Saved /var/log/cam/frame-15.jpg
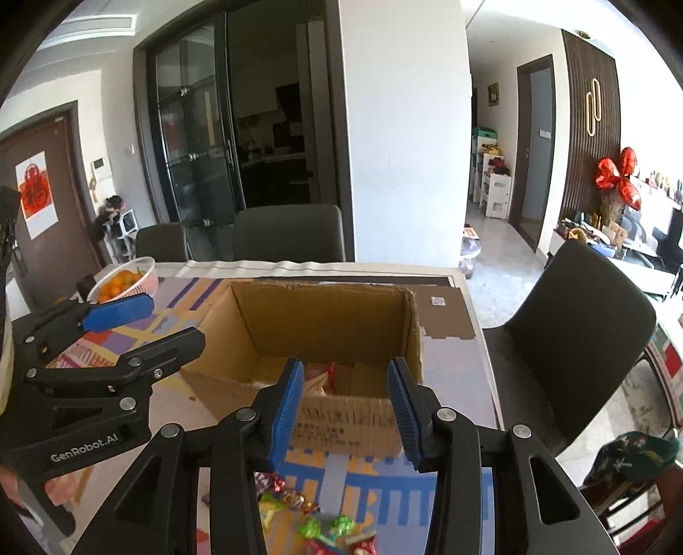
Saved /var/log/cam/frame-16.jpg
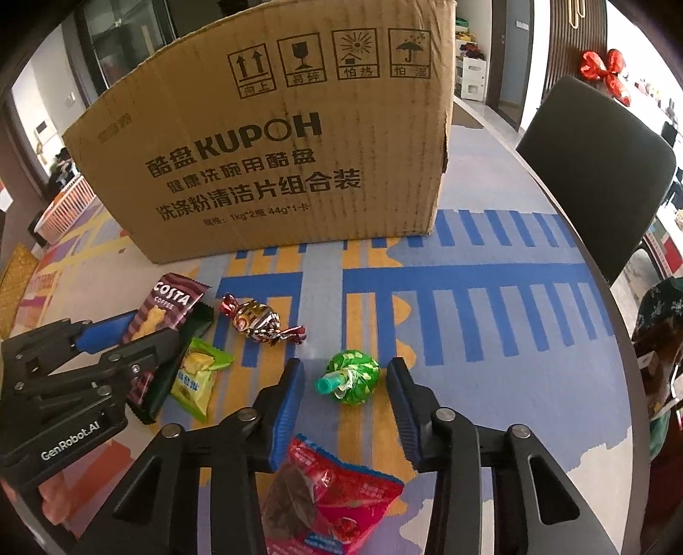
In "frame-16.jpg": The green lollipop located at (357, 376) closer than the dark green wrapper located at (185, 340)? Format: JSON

{"result": true}

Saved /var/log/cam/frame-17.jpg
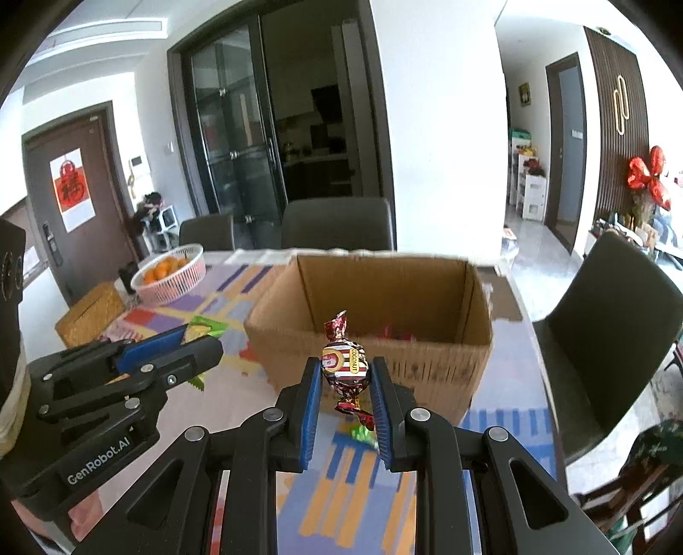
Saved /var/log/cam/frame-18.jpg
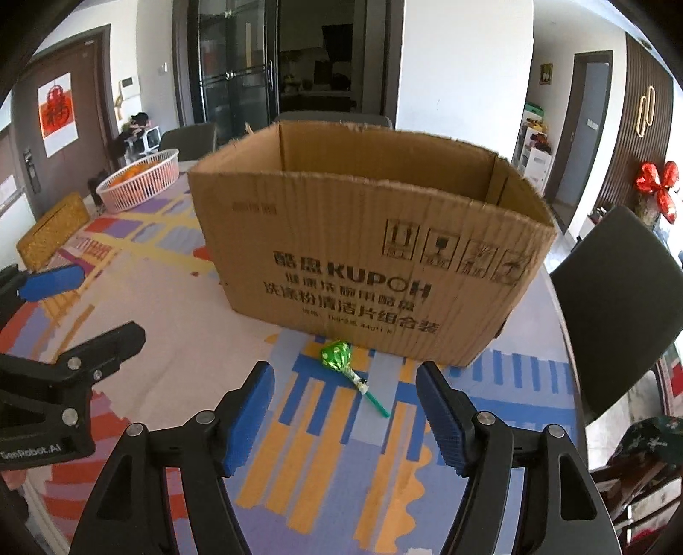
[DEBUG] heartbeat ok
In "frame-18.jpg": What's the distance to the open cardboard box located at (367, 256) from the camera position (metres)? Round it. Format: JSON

{"result_m": 0.15}

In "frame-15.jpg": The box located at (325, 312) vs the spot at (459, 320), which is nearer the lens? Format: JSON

{"result": "box located at (325, 312)"}

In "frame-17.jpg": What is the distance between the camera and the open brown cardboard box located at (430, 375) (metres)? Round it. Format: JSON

{"result_m": 0.21}

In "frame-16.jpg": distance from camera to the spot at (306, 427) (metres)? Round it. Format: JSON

{"result_m": 0.12}

